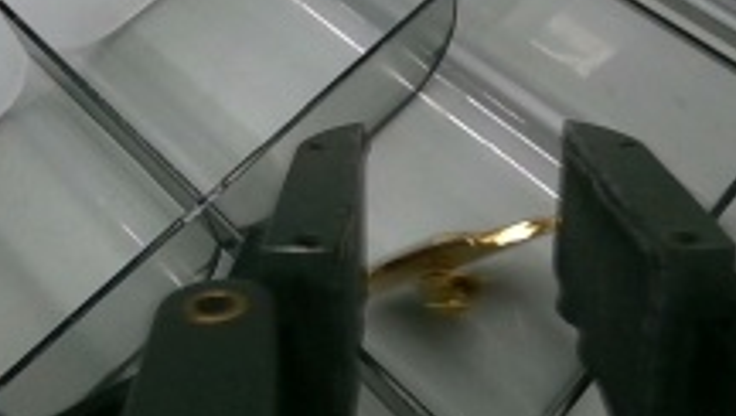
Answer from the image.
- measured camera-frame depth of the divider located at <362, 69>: 0.127 m.
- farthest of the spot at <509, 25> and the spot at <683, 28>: The spot at <509, 25>.
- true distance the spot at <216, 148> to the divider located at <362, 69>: 0.037 m.
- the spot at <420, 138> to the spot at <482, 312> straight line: 0.036 m.
